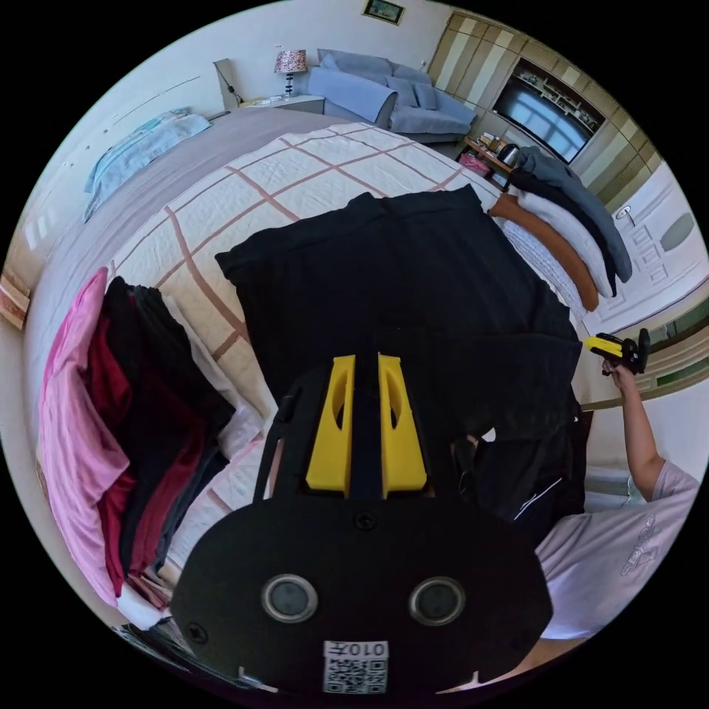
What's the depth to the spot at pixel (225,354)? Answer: It's 22.4 centimetres away.
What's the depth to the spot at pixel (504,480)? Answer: It's 22.3 centimetres away.
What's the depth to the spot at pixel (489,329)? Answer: It's 27.2 centimetres away.
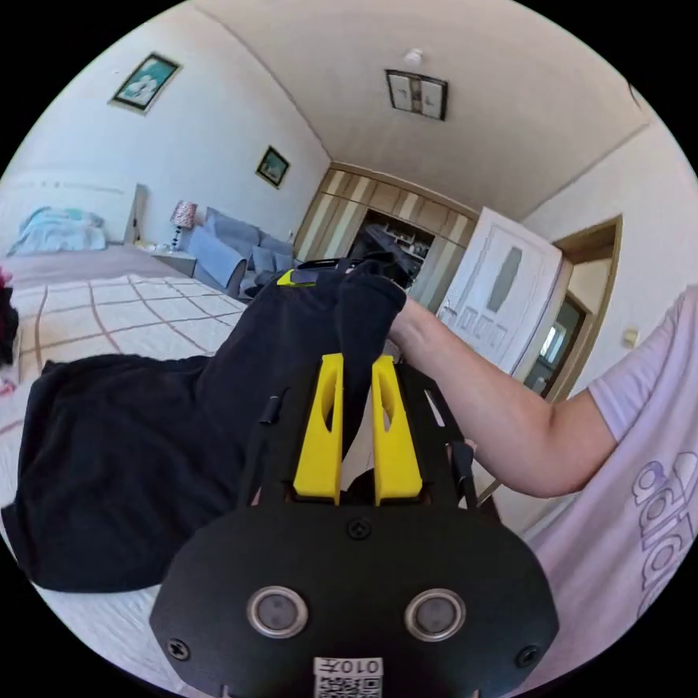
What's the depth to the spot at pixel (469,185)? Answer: It's 230.8 centimetres away.
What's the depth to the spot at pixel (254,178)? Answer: It's 224.0 centimetres away.
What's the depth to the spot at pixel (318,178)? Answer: It's 325.2 centimetres away.
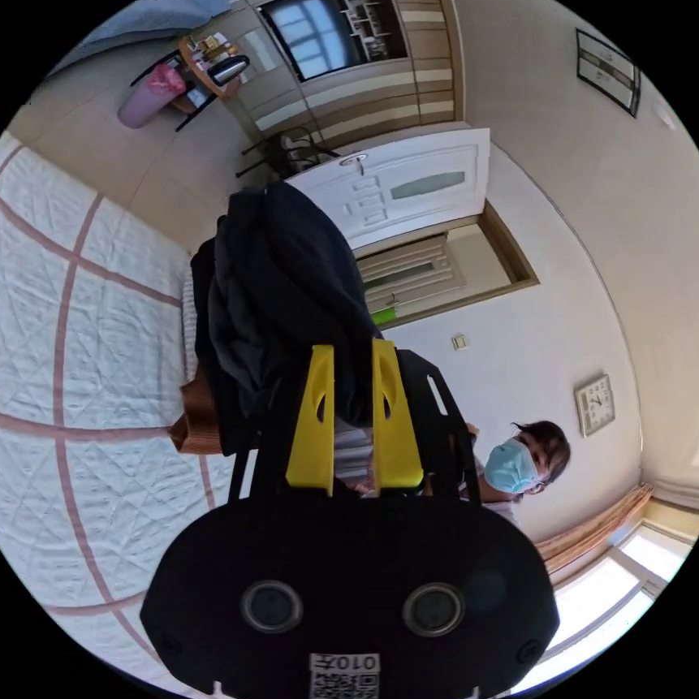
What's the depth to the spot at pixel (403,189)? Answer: It's 151.6 centimetres away.
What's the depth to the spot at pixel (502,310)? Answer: It's 148.3 centimetres away.
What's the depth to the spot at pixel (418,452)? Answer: It's 6.9 centimetres away.
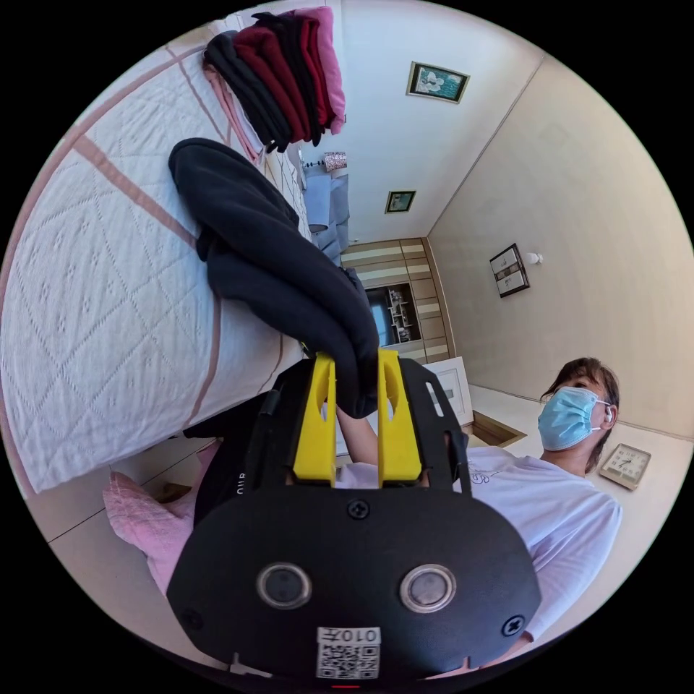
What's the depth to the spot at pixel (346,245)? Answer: It's 358.1 centimetres away.
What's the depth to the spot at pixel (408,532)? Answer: It's 4.0 centimetres away.
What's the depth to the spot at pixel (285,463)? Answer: It's 6.3 centimetres away.
